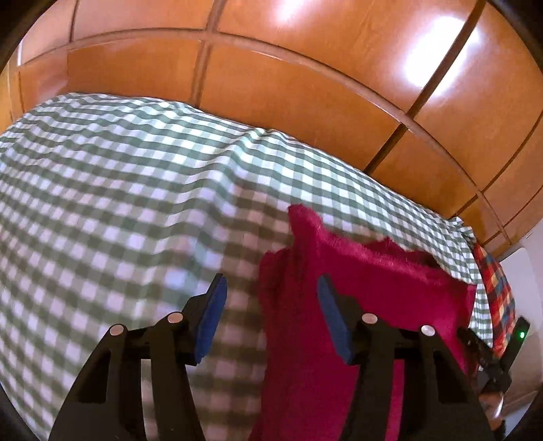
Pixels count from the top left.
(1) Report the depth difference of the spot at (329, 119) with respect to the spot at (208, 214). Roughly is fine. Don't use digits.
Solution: sixteen centimetres
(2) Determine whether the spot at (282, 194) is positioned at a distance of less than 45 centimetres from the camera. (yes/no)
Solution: yes
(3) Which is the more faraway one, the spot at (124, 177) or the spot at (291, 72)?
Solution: the spot at (291, 72)
